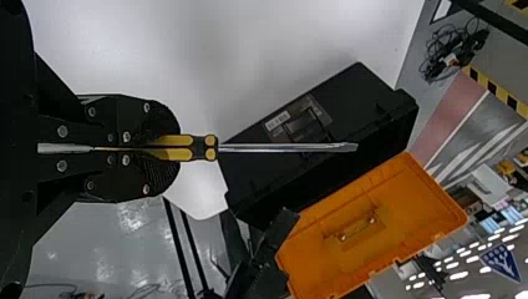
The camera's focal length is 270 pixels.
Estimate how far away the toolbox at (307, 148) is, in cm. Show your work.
True span ≈ 34.4 cm
Endpoints: (226, 197), (404, 91)
Span in pixels = √((404 − 226)² + (197 − 91)²) = 207 px
Depth = focal length × true span / span in pixels = 270 × 34.4 / 207 = 44.9 cm
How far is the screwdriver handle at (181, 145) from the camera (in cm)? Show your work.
True span ≈ 1.6 cm
Endpoints: (181, 135), (181, 161)
Span in pixels = 161 − 135 = 26 px
Depth = focal length × true span / span in pixels = 270 × 1.6 / 26 = 16.6 cm
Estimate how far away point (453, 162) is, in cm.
547.3
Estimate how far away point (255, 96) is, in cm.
47.5
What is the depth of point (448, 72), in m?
2.278
